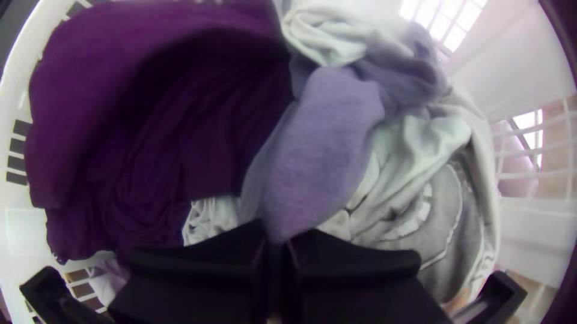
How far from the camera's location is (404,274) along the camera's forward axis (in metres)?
0.037
